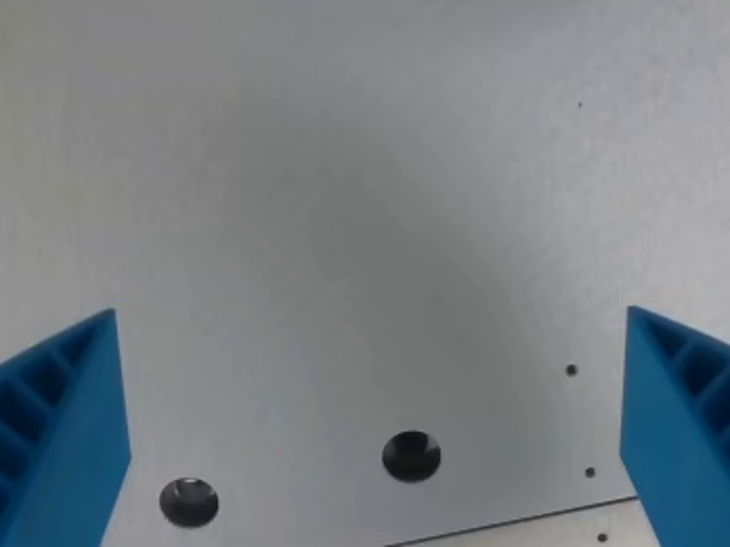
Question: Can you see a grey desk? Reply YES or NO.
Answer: YES

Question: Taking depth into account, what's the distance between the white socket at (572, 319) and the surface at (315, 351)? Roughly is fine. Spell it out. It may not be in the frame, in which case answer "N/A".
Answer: N/A

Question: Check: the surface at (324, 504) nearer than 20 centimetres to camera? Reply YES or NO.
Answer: NO

